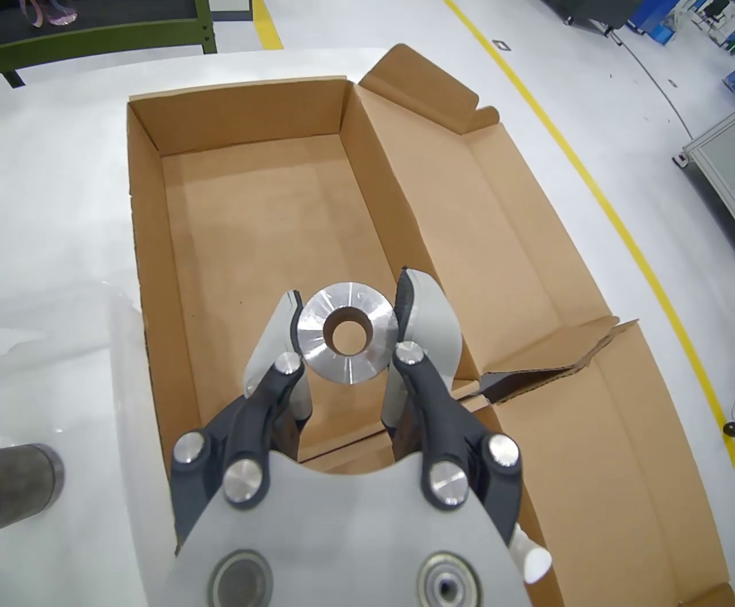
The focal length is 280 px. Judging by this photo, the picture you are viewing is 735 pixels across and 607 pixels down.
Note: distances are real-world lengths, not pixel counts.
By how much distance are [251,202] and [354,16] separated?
1986 millimetres

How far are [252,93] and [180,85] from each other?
14.6 cm

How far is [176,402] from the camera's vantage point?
0.618 ft

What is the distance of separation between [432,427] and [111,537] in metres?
0.28

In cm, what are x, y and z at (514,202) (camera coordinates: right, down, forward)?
(21.8, -12.7, 36.6)

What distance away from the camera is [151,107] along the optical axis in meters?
0.24

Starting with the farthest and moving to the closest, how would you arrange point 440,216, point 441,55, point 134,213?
point 441,55 > point 440,216 > point 134,213

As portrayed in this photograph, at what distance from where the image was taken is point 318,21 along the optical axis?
1.43 m

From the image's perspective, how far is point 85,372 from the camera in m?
0.22

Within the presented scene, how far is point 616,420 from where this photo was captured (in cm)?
27.9

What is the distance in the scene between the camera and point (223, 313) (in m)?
0.25

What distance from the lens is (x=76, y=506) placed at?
7.43 inches

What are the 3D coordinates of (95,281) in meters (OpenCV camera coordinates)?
(-0.237, -0.012, 0.242)

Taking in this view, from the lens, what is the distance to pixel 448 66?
4.959ft

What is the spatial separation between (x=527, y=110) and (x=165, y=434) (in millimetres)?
2140

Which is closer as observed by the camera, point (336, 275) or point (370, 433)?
point (370, 433)

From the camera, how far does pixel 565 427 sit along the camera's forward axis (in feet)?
0.74

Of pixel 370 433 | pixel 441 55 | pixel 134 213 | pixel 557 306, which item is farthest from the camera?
pixel 441 55

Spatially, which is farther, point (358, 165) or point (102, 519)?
point (358, 165)

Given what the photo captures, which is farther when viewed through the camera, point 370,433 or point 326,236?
point 326,236

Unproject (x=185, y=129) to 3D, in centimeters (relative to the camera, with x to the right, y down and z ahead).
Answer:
(-17.2, -16.8, 27.0)

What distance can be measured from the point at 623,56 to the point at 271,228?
4337 millimetres

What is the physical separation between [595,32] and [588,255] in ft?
10.44
